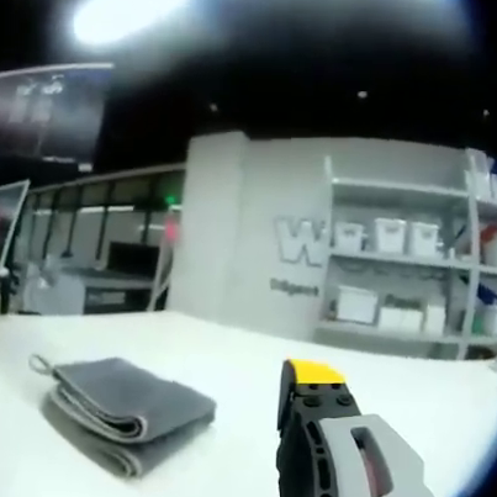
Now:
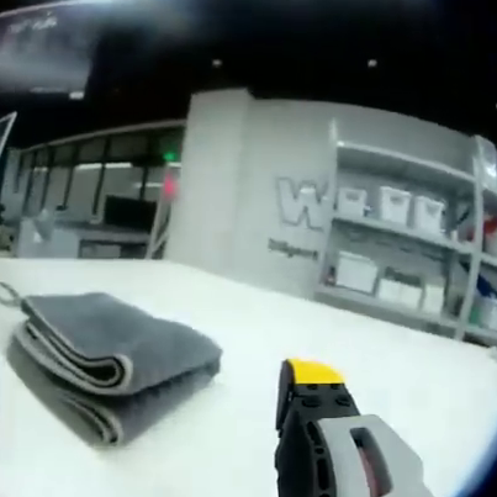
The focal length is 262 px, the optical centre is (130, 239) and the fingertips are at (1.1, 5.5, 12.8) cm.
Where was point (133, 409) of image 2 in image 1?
[148, 451]
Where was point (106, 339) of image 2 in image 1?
[124, 398]
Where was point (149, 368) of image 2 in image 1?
[160, 422]
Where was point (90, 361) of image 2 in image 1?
[115, 419]
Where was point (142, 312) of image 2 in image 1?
[153, 375]
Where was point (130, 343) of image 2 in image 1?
[144, 402]
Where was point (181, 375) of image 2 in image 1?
[185, 425]
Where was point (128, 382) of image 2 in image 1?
[145, 433]
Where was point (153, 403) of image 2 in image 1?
[163, 446]
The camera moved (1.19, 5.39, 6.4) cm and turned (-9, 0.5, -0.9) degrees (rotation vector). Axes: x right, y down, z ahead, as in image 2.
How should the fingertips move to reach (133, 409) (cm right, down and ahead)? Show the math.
In image 1: (148, 451)
Lens distortion: too large to triangulate
Estimated depth ≈ 17.5 cm
Right of the camera ≈ 0.3 cm
Down from the camera ≈ 13.4 cm
From the fingertips = (right, down, depth) - fingertips = (0.3, 13.4, 17.5) - (1.1, 5.5, 12.8) = (-0.8, 7.9, 4.7) cm
Would the fingertips close on that exact spot? no
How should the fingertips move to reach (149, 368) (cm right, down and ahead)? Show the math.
In image 1: (160, 422)
Lens distortion: too large to triangulate
Estimated depth ≈ 18.1 cm
Right of the camera ≈ 1.5 cm
Down from the camera ≈ 9.8 cm
From the fingertips = (right, down, depth) - fingertips = (1.5, 9.8, 18.1) - (1.1, 5.5, 12.8) = (0.4, 4.3, 5.3) cm
Would the fingertips close on that exact spot? no
